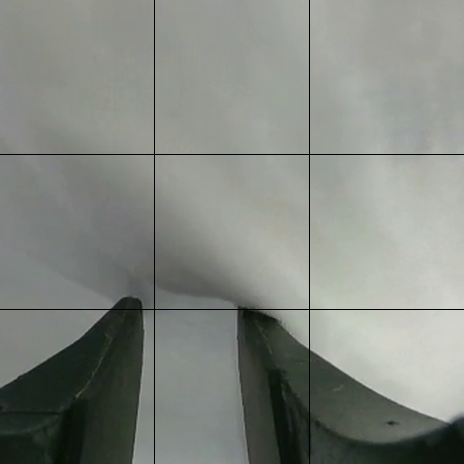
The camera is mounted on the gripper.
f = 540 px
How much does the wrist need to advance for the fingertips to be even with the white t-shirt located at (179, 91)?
Around 1.8 cm to go.

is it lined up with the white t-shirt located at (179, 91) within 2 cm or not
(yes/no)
No

